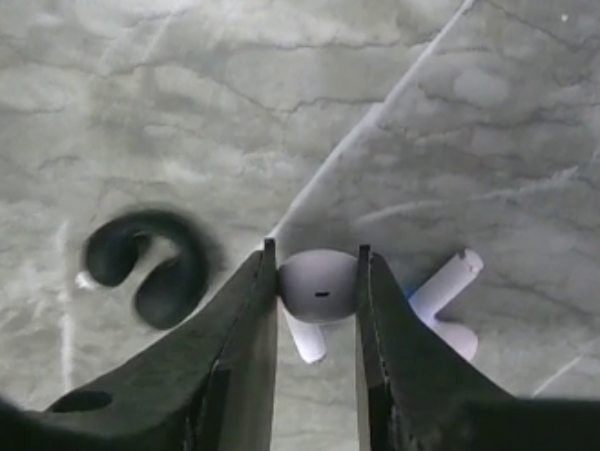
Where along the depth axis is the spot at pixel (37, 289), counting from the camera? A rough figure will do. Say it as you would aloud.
seventeen centimetres
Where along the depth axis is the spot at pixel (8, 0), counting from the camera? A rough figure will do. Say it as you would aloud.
thirteen centimetres
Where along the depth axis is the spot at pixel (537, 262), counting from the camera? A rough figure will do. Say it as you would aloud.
fifteen centimetres
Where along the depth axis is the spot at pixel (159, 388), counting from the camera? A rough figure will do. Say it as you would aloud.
eight centimetres
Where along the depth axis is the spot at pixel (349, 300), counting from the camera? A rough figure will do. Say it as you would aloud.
eleven centimetres
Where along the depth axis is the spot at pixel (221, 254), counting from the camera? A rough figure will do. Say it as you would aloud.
sixteen centimetres
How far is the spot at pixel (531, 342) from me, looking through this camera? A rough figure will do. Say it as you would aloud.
sixteen centimetres
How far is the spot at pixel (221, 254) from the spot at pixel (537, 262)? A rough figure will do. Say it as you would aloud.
seven centimetres
